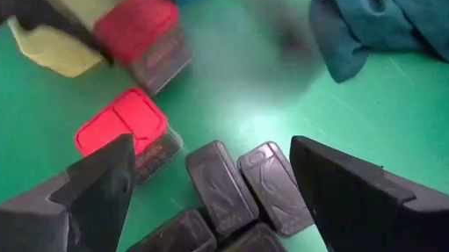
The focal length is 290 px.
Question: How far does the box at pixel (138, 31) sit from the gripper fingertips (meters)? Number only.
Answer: 0.138

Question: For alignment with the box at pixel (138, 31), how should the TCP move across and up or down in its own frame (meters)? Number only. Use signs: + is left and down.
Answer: (0.048, -0.027)

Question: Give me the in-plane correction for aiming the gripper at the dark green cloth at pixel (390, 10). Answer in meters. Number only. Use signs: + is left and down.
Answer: (-0.183, -0.039)

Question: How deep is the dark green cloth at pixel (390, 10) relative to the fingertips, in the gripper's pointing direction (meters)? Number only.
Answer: 0.184

